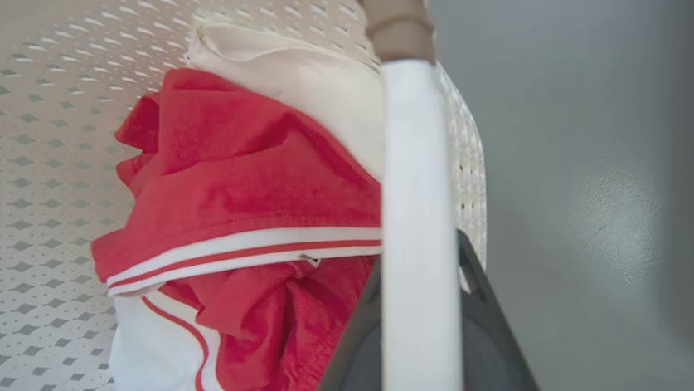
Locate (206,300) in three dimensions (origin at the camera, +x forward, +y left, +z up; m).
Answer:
(0.186, 0.060, -0.046)

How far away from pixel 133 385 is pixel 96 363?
2.75 inches

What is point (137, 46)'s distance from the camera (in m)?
0.224

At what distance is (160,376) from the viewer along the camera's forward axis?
207 millimetres

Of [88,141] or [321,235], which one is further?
[88,141]

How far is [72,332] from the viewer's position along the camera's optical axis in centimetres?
26.7

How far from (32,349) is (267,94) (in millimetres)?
210

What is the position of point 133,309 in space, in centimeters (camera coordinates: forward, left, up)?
(21.1, 10.3, -5.6)

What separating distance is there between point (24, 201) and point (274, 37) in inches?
7.37

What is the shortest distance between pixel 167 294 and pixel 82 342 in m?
0.108

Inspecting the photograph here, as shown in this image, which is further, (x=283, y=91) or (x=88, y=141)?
(x=88, y=141)

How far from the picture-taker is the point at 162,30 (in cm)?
21.4

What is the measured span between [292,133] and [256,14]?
0.181ft

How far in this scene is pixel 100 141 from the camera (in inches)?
10.64

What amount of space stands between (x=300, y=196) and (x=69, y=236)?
0.609ft

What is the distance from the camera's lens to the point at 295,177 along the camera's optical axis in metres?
0.177

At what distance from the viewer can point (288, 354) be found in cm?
18.0

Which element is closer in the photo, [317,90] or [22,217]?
[317,90]

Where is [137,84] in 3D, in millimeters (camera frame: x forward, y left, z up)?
(248, 117, 63)

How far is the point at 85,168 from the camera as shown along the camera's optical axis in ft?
0.896

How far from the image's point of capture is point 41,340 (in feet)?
0.854
